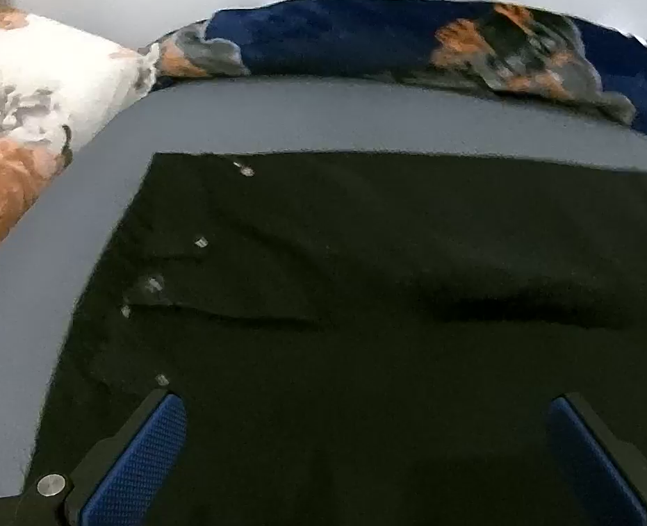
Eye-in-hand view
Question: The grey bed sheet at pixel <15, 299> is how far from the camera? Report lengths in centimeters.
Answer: 30.1 cm.

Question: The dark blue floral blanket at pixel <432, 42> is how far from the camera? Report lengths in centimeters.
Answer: 46.9 cm.

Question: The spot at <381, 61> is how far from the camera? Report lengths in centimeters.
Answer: 50.2 cm.

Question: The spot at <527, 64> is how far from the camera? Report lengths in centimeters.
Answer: 45.8 cm.

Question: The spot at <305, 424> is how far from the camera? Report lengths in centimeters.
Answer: 22.0 cm.

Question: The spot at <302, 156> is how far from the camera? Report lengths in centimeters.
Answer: 40.2 cm.

